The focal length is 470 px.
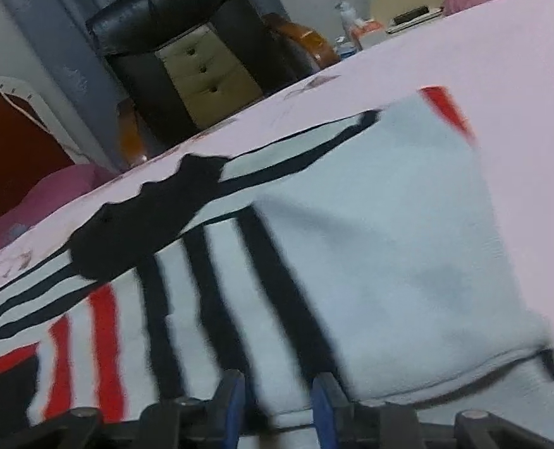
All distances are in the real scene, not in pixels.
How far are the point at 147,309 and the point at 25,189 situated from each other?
5.436 ft

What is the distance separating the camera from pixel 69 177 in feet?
5.16

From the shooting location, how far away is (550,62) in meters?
0.28

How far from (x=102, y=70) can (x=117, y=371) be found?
141.5 cm

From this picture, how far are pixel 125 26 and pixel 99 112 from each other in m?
0.39

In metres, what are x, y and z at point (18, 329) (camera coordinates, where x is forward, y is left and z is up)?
(0.340, 0.213, -0.082)

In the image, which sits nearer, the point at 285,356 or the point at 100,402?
the point at 285,356

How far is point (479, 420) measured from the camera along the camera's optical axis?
0.08 m

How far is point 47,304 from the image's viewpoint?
1.138 ft

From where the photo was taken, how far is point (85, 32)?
1346 mm

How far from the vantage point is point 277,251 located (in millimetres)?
254

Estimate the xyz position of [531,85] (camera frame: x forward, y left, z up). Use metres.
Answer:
(0.271, -0.167, 0.096)

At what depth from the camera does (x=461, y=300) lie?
7.01 inches

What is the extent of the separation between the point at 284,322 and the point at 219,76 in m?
1.20

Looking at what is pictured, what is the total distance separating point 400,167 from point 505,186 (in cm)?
5.9

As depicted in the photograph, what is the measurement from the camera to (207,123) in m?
1.34

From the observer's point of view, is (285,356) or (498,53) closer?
(285,356)

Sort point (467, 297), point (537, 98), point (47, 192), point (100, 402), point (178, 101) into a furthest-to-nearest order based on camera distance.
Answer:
point (47, 192) > point (178, 101) > point (537, 98) > point (100, 402) > point (467, 297)

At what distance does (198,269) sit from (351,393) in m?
0.13

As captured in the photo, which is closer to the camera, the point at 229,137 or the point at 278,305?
the point at 278,305

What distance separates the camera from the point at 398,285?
201 millimetres

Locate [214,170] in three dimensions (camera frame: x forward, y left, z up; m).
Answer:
(0.360, 0.048, 0.042)

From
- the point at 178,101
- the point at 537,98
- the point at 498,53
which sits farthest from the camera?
the point at 178,101
